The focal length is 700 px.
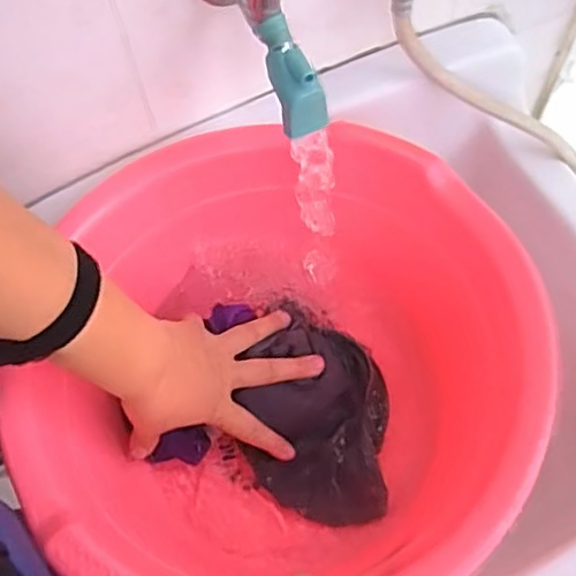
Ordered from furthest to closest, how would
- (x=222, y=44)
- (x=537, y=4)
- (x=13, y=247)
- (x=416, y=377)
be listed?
(x=537, y=4) → (x=416, y=377) → (x=222, y=44) → (x=13, y=247)

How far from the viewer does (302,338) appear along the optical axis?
60.6 cm

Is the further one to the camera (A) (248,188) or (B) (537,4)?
(B) (537,4)

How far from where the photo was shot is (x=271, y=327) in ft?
1.972

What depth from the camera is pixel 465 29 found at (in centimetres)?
64.5

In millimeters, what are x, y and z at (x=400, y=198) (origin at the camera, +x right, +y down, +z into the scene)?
(92, -74, 565)

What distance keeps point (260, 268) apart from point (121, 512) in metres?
0.245

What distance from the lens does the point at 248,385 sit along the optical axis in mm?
569

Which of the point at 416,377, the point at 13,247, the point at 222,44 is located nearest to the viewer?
the point at 13,247

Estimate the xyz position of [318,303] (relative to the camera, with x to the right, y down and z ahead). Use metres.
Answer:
(0.028, 0.013, 0.635)

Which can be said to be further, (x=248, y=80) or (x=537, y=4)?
(x=537, y=4)

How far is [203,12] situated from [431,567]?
15.84 inches

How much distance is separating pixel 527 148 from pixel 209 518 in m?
0.462

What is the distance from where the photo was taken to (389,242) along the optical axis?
588mm

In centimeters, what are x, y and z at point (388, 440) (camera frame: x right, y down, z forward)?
(8.4, 12.6, 58.9)

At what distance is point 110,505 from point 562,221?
485mm

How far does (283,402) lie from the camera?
58.5cm

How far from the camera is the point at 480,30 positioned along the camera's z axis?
648mm

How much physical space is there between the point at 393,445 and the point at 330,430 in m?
0.054

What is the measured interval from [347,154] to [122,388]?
0.255 m

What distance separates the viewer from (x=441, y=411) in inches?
22.43

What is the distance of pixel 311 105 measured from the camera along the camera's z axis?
0.468 metres

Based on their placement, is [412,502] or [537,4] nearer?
[412,502]
